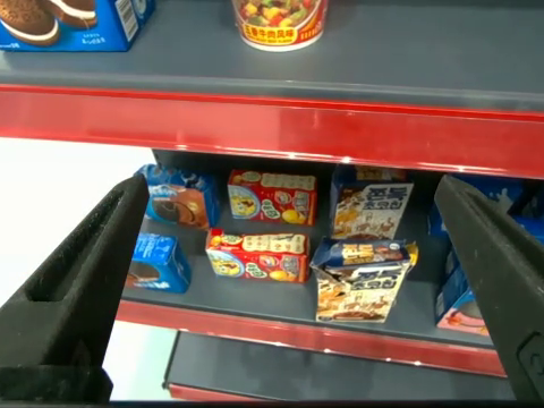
quick q: the point at (371,76) under 100 mm from the cam?
no
In this picture, how far from the camera is the point at (444,349) (mm)?
about 519 mm
What's the z-distance of the point at (467,142) from the camera (mm)?
about 226 mm
